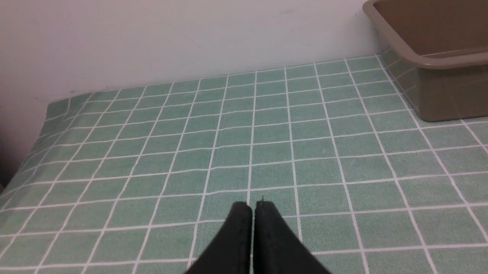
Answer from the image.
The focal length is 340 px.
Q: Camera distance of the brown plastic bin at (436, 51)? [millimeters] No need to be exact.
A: 518 mm.
